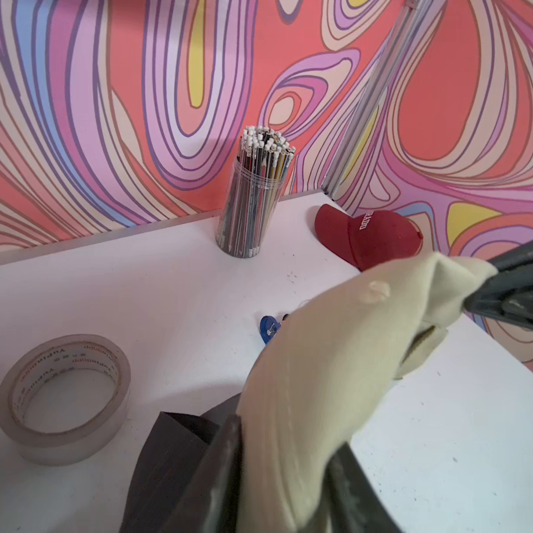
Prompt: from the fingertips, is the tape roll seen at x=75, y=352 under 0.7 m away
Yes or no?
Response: yes

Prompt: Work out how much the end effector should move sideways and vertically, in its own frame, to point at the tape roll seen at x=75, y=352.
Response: left: 0.200 m; down: 0.121 m

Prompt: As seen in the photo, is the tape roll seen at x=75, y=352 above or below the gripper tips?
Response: above

